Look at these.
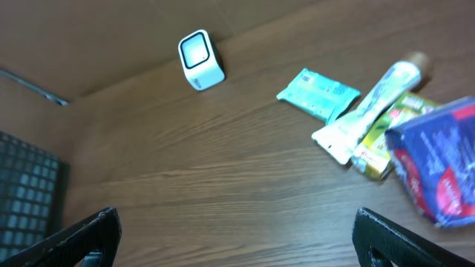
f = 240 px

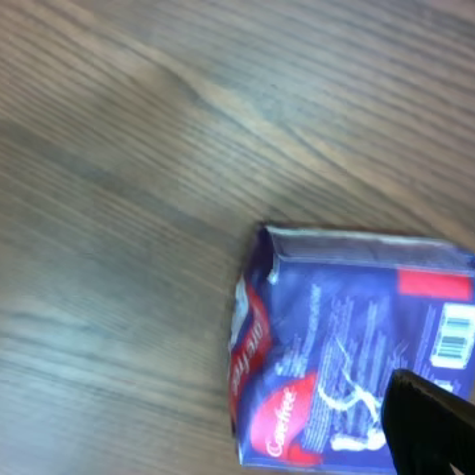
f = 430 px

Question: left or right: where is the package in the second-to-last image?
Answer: right

